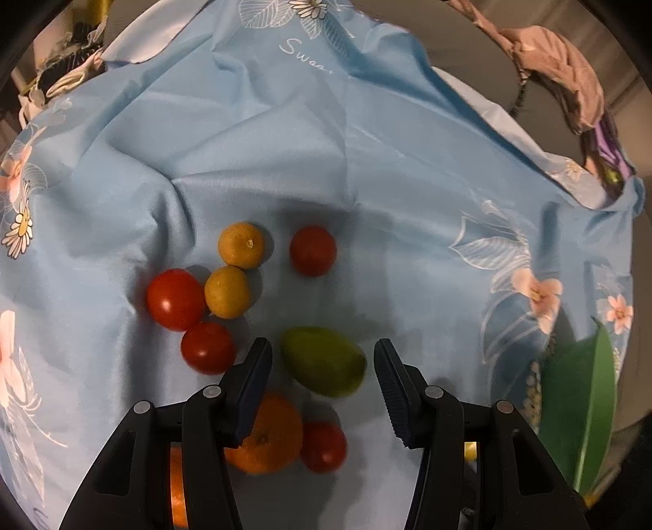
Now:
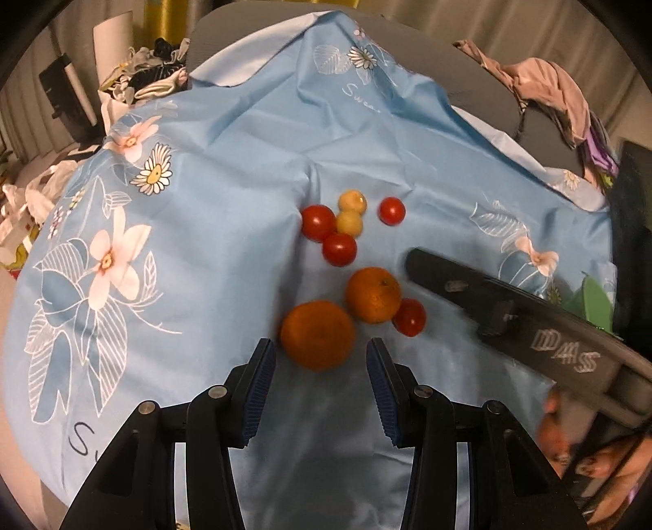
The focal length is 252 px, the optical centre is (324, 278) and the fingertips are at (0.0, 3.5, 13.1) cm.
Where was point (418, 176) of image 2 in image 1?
[369, 174]
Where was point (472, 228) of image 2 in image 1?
[451, 260]
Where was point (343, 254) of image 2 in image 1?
[211, 360]
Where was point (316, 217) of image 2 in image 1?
[166, 298]
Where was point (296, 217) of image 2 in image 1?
[127, 311]
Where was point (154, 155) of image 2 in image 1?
[23, 194]
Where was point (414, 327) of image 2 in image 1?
[329, 462]
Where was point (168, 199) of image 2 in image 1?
[29, 265]
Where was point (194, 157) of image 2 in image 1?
[43, 201]
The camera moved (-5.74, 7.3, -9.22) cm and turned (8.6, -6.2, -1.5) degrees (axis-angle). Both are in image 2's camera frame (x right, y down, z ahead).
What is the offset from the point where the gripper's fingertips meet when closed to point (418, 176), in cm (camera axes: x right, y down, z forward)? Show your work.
In image 1: (369, 174)
Lens distortion: too large to triangulate
Estimated depth ≈ 26.7 cm
Right of the camera ≈ 11.2 cm
Down from the camera ≈ -12.2 cm
Offset = (right, down, depth) - fingertips = (11.2, -12.2, 26.7) - (0.0, 3.5, 13.1) = (11.2, -15.7, 13.6) cm
Between the fingers? no
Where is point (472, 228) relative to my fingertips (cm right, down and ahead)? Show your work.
In image 1: (451, 260)
Lens distortion: too large to triangulate
Estimated depth ≈ 25.2 cm
Right of the camera ≈ 17.3 cm
Down from the camera ≈ -5.9 cm
Offset = (right, down, depth) - fingertips = (17.3, -5.9, 25.2) - (0.0, 3.5, 13.1) = (17.3, -9.4, 12.1) cm
Between the fingers? no
